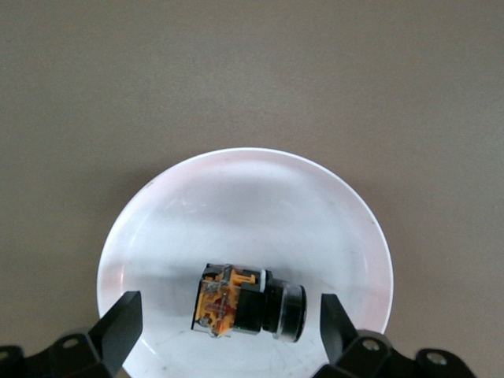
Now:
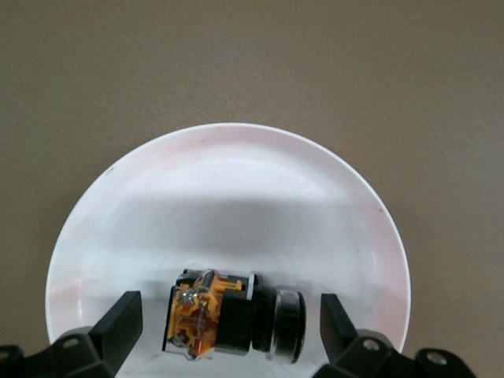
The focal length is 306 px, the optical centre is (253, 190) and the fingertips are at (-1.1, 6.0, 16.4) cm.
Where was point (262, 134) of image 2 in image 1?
[276, 156]
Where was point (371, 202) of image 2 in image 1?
[364, 215]
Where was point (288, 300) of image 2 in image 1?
[293, 292]
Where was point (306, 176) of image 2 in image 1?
[311, 190]
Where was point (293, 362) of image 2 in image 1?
[295, 341]
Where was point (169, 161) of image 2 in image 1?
[196, 175]
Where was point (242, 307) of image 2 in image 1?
[256, 299]
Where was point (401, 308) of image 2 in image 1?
[385, 300]
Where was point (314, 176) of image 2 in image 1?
[318, 191]
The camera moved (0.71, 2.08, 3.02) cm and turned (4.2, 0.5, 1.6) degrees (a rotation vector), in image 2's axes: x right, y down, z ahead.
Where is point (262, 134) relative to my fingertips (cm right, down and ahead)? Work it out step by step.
Same point in image 1: (276, 156)
Lens distortion: small
Without the rotation = (276, 156) rotated by (-4.2, -0.5, -1.6) degrees = (273, 178)
Parallax in y = 178 - 134 = 44 px
Pixels from centre = 178 - 190 = -12 px
Depth = (focal length * move down - pixels from centre * move ahead) / parallax = (306 * 2.08 - (-12) * 3.02) / 44 = (636.48 - (-36.24)) / 44 = 672.72 / 44 = 15.3 cm
Right of the camera = (x - centre x) * depth / focal length = (262 - 253) * 15.3 / 306 = 0.5 cm
Down from the camera = (y - centre y) * depth / focal length = (134 - 190) * 15.3 / 306 = -2.8 cm
From the fingertips = (right, down, depth) - fingertips = (0.5, -2.8, 15.3) - (-1.1, 6.0, 16.4) = (1.6, -8.8, -1.1) cm
Between the fingers? no
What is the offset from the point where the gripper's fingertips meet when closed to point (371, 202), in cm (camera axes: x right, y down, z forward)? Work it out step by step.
Same point in image 1: (364, 215)
Lens distortion: small
Without the rotation = (364, 215) rotated by (-4.2, -0.5, -1.6) degrees = (363, 235)
Parallax in y = 235 - 202 = 33 px
Pixels from centre = 235 - 190 = 45 px
Depth = (focal length * move down - pixels from centre * move ahead) / parallax = (306 * 2.08 - 45 * 3.02) / 33 = (636.48 - 135.9) / 33 = 500.58 / 33 = 15.2 cm
Right of the camera = (x - centre x) * depth / focal length = (371 - 253) * 15.2 / 306 = 5.9 cm
Down from the camera = (y - centre y) * depth / focal length = (202 - 190) * 15.2 / 306 = 0.6 cm
From the fingertips = (right, down, depth) - fingertips = (5.9, 0.6, 15.2) - (-1.1, 6.0, 16.4) = (7.0, -5.4, -1.2) cm
Between the fingers? no
